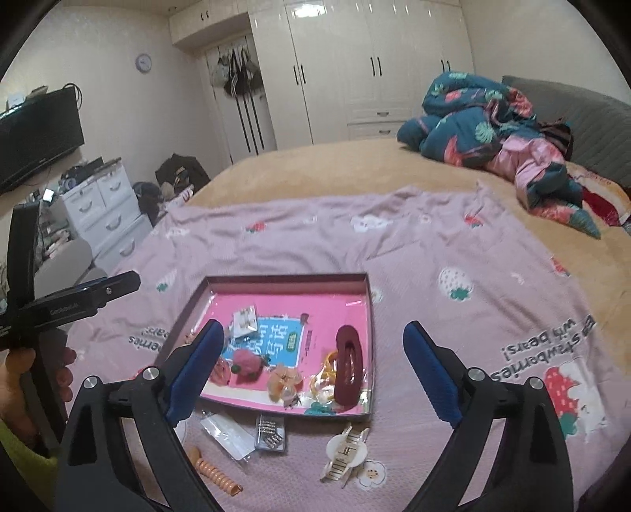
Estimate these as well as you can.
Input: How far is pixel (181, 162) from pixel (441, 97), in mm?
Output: 2215mm
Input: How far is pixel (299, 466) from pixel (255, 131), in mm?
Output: 3431mm
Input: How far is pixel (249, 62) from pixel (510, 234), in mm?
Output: 3337mm
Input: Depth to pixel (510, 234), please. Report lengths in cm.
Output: 42.4cm
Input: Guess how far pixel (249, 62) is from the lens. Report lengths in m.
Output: 2.265m
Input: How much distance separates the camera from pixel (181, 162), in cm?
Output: 196.7cm
